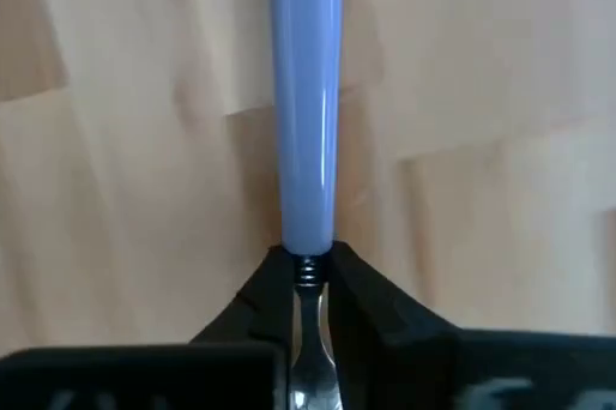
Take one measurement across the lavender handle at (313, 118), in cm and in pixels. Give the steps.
True size ≈ 1.3 cm
Opposite edges: (277, 118), (337, 118)
Size in pixels = 337 - 277 = 60 px
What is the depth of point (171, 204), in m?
0.108
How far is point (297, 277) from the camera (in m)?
0.096
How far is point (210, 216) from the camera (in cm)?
10.7
